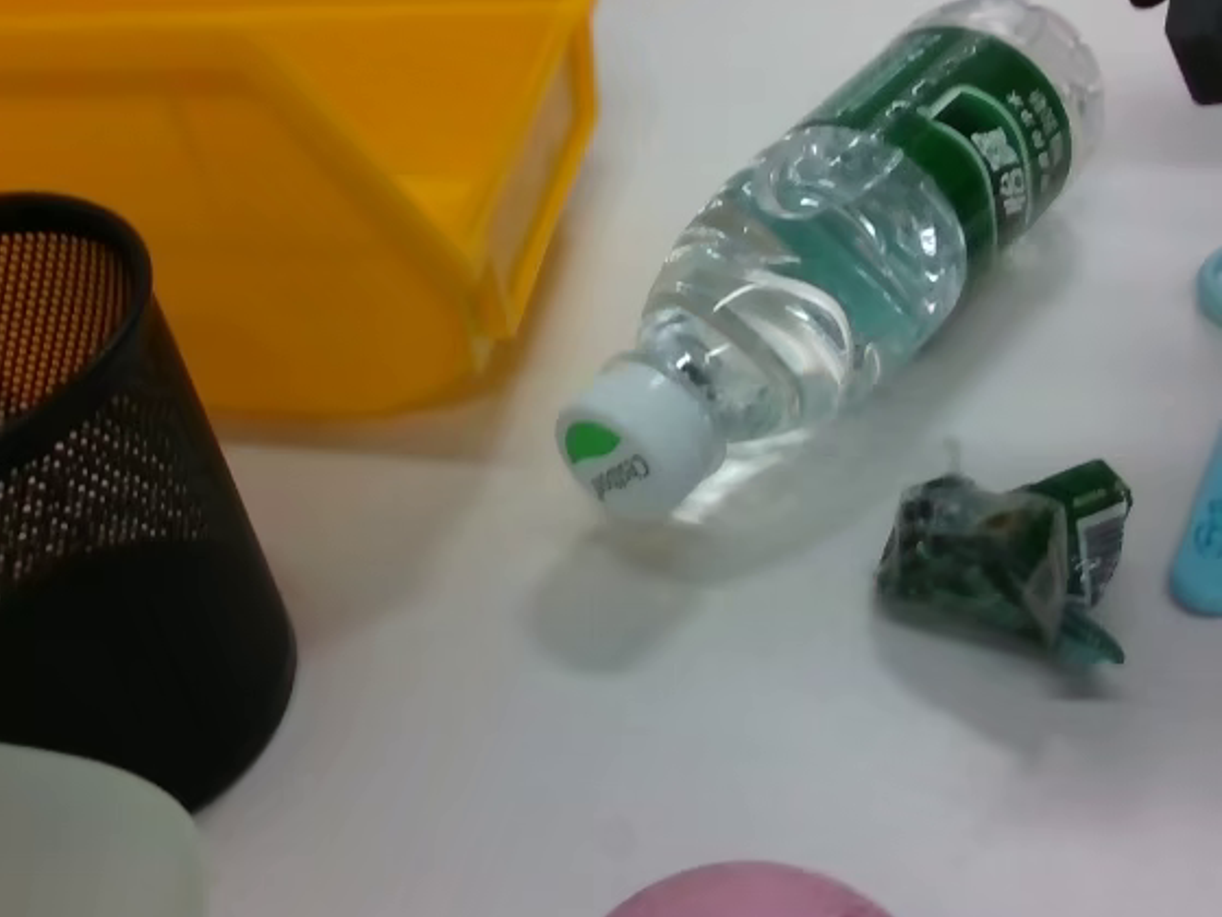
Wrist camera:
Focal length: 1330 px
Operator: 4.3 inches wide hole, the bottle at (832,256) pass or not
(yes/no)
Robot: Yes
Operator: is the cap at (638,439) over 2.9 inches wide
(yes/no)
Robot: No
Operator: From this vantage point, how far off is the bottle at (832,256)? Measure in inches.
Robot: From the look of it, the bottle at (832,256) is 11.5 inches from the camera.
